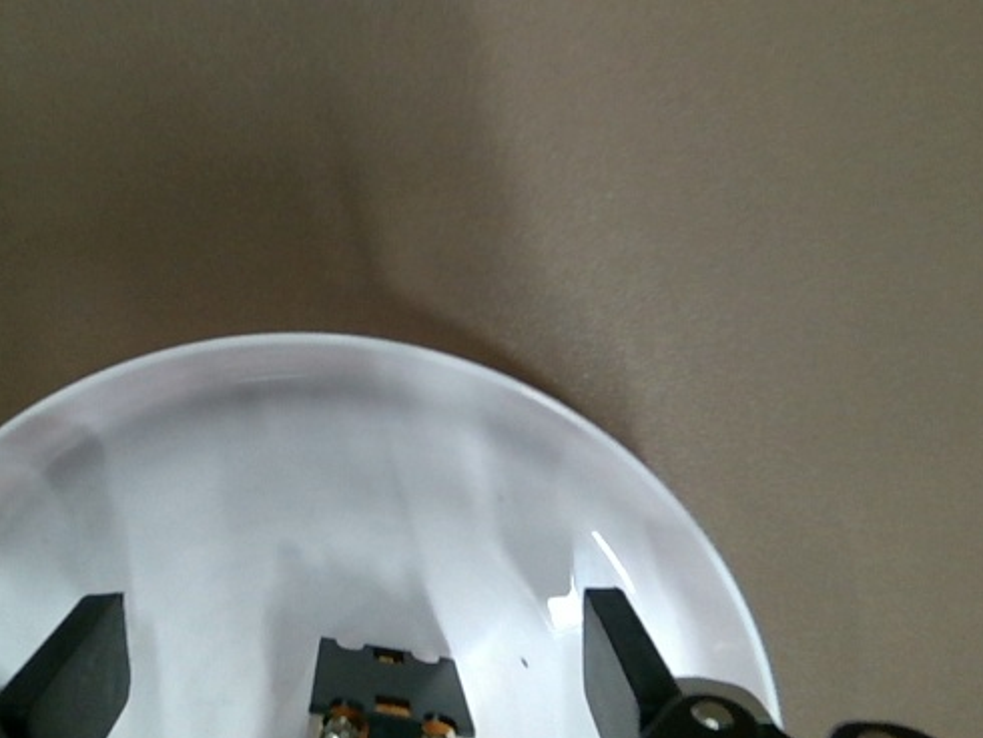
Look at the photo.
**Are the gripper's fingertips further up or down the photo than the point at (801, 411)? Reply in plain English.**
The gripper's fingertips are further down in the photo.

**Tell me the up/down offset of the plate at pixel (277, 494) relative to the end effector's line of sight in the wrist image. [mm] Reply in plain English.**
Just 27 millimetres up.

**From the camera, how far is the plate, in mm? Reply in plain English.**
152 millimetres or so.

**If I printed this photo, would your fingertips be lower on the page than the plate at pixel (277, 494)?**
Yes.

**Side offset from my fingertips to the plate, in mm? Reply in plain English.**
It comes to 14 millimetres to the left.

